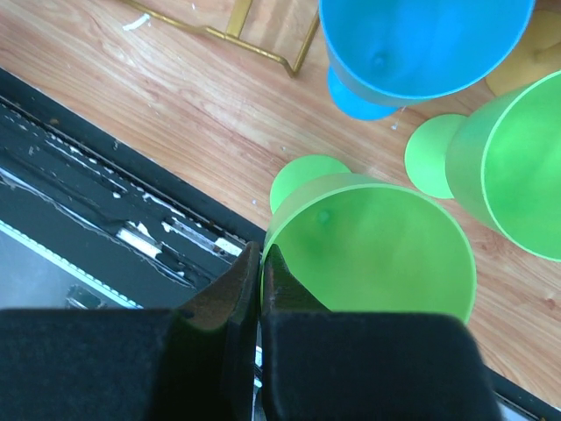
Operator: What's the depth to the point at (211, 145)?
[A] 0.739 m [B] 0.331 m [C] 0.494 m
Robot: [B] 0.331 m
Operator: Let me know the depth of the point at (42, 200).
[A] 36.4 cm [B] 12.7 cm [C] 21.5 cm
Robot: [A] 36.4 cm
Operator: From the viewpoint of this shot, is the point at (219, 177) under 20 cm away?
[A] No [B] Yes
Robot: [A] No
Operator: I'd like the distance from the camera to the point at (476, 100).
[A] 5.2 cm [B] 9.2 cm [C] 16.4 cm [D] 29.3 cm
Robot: [D] 29.3 cm
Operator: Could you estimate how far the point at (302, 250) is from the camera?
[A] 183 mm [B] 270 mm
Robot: [A] 183 mm
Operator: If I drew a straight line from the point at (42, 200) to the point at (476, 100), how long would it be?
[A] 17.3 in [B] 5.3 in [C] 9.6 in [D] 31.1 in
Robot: [A] 17.3 in
